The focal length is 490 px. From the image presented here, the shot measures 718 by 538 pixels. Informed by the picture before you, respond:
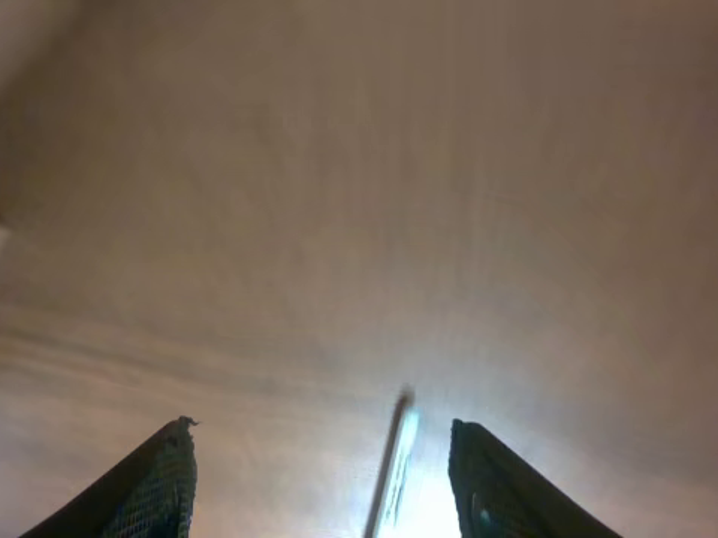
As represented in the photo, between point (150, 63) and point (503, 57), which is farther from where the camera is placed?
point (503, 57)

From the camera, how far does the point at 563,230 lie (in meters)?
0.296

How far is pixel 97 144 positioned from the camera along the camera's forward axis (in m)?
0.260

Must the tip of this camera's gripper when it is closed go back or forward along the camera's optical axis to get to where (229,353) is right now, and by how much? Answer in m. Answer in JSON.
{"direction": "forward", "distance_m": 0.184}

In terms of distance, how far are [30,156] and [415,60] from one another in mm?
222

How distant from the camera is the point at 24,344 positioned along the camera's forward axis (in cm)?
26.4

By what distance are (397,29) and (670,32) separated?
0.162m

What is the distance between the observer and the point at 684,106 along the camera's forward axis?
0.979 ft

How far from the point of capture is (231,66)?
0.871 ft

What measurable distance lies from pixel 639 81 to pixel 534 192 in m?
0.089

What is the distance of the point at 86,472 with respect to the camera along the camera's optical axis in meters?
0.275

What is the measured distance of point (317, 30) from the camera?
269 mm

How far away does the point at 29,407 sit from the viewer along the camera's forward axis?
26.8 cm

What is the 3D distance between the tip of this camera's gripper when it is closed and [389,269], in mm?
196

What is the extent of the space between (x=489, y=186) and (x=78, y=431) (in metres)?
0.280

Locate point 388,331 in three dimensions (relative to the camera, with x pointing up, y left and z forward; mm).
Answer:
(-37, -17, 289)

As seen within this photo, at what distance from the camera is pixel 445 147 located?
0.283 metres

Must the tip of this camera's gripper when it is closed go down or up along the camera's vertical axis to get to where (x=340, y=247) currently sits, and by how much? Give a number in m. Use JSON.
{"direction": "up", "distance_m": 0.047}

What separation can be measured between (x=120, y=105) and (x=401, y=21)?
0.164m

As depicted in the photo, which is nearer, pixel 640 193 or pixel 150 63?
pixel 150 63

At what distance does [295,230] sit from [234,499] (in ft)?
0.544

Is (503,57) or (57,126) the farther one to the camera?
(503,57)

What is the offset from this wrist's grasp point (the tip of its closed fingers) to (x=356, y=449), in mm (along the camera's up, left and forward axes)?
(-74, -5, 198)

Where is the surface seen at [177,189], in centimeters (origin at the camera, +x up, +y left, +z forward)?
(4.5, 10.3, 26.7)

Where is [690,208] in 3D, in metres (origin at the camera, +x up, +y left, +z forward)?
(0.037, -0.199, 0.304)
